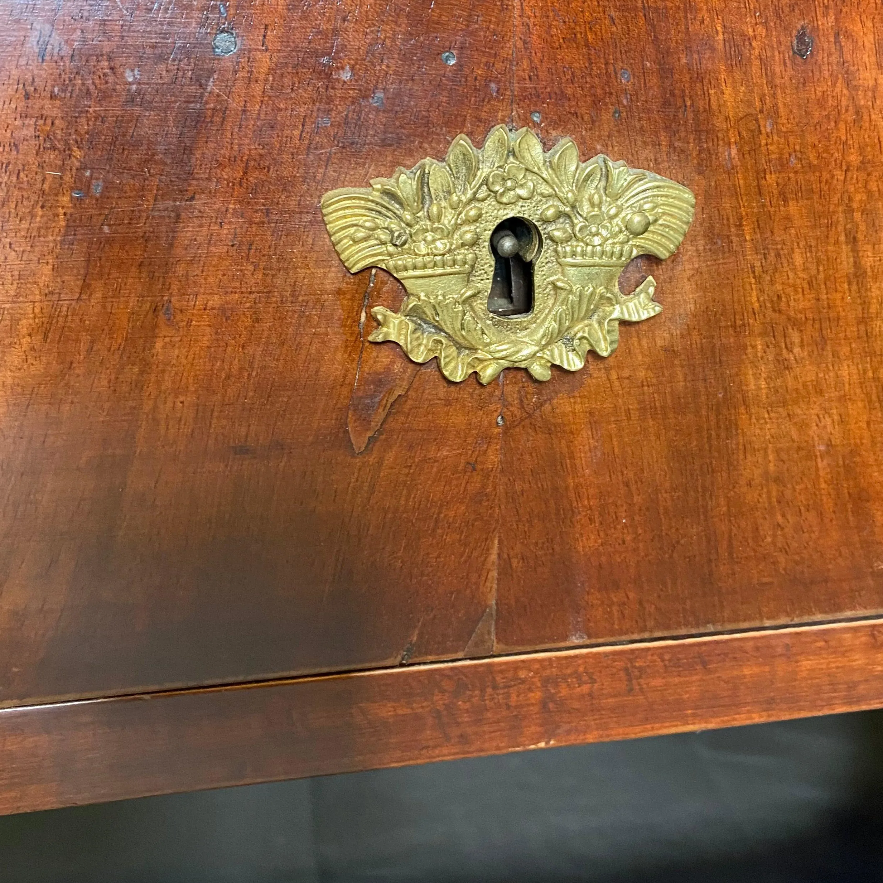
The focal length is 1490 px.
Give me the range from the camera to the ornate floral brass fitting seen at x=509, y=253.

Around 30.0 centimetres.

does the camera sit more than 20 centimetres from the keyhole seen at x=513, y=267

yes

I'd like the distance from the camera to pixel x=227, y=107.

28.1 centimetres.

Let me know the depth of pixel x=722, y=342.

Its depth is about 31.0 centimetres.

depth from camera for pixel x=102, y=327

About 28.4 centimetres from the camera.

